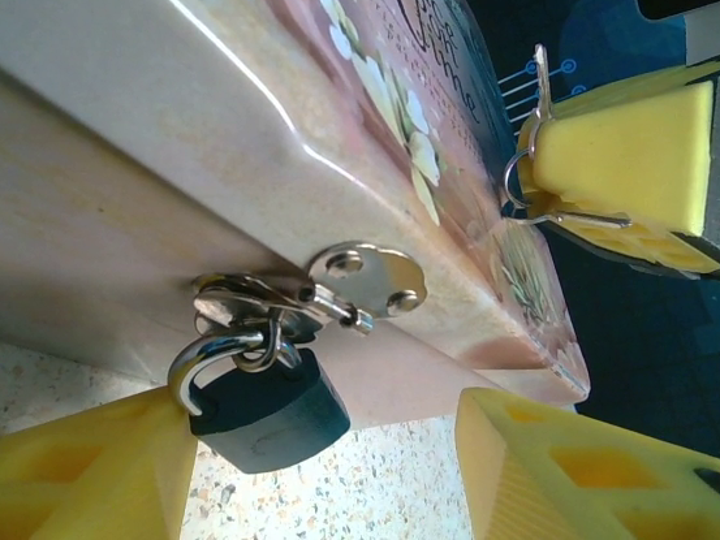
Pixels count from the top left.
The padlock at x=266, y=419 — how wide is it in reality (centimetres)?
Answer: 2.3cm.
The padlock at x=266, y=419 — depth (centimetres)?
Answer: 8.1cm.
